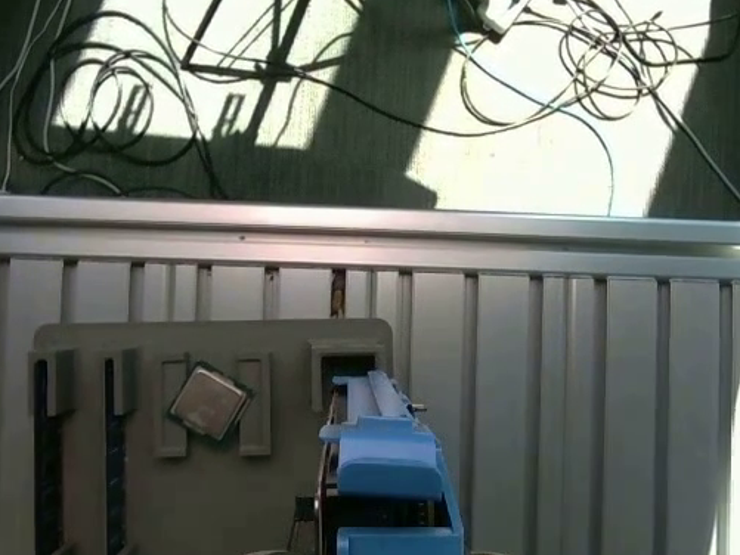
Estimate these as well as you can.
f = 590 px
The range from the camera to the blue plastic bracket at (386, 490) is 4.3in.
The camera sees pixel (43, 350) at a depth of 12.1in.
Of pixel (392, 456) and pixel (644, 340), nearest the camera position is pixel (392, 456).
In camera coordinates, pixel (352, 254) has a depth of 13.8in.
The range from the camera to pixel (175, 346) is 12.8in.
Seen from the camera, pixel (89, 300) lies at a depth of 13.2in.
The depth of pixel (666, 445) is 14.1in.
